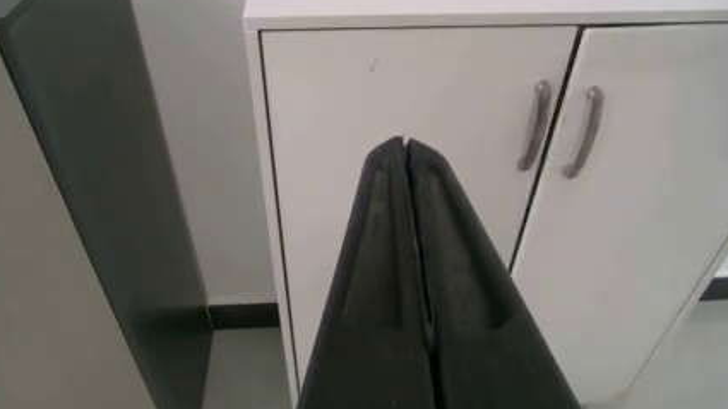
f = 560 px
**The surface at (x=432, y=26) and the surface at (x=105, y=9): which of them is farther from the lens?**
The surface at (x=105, y=9).

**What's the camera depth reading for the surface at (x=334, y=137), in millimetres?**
484 mm.

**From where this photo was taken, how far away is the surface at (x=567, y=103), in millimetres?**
486 mm.

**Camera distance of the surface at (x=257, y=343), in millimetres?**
1106 mm.

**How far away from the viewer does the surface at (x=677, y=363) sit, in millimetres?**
1089 mm.

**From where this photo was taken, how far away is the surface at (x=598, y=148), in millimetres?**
526 mm.

